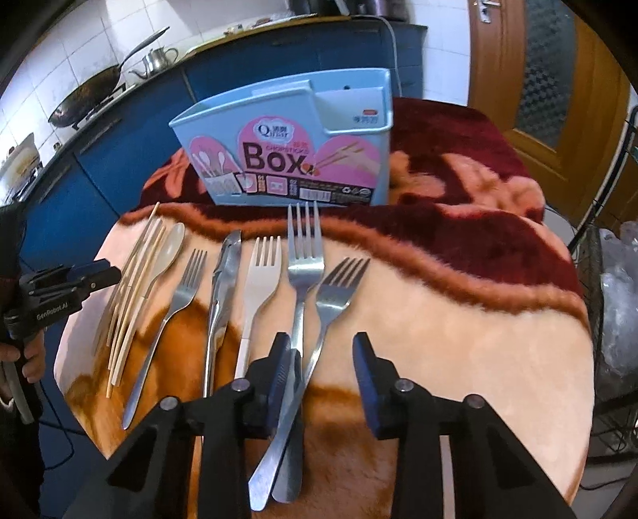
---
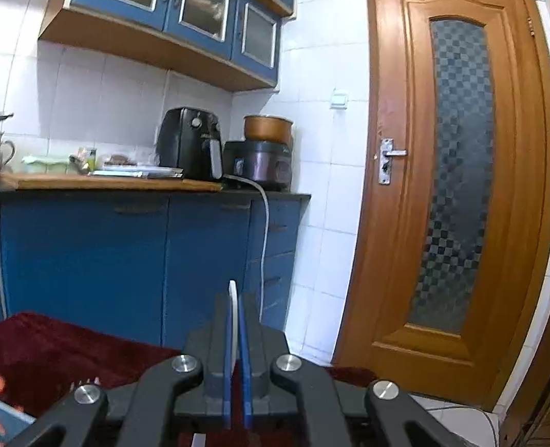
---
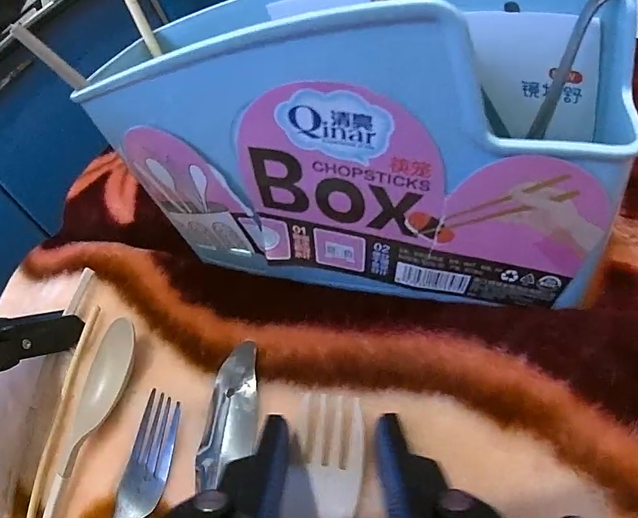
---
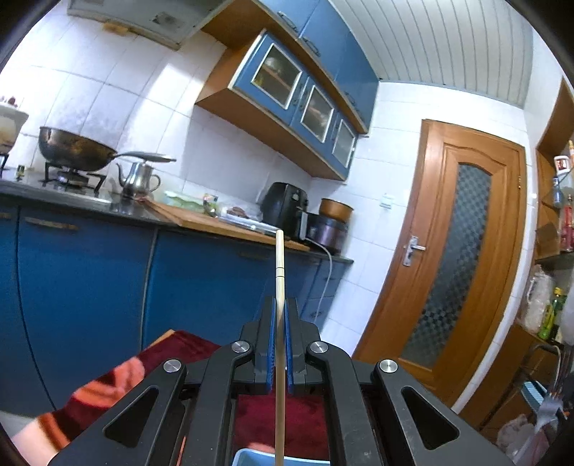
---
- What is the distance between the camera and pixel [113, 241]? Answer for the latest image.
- 0.406 m
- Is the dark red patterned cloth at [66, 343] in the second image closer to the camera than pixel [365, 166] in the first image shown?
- no
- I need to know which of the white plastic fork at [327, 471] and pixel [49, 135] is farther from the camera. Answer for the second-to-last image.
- pixel [49, 135]
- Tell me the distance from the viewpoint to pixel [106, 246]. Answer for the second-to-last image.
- 0.235 m
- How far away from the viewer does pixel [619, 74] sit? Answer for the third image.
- 0.087 m
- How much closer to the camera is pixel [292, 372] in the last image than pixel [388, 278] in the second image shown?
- 1.140 m
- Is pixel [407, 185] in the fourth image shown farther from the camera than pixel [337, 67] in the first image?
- yes
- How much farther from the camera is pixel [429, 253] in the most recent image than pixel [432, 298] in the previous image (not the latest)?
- 0.939 m
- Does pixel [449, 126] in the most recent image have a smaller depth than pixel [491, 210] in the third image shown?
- no
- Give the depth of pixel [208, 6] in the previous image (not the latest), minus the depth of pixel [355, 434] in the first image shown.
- 0.452 m
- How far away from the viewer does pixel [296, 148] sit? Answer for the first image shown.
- 0.163 m
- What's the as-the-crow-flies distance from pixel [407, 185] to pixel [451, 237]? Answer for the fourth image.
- 0.462 m
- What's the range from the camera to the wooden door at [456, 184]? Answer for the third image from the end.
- 1.076 m
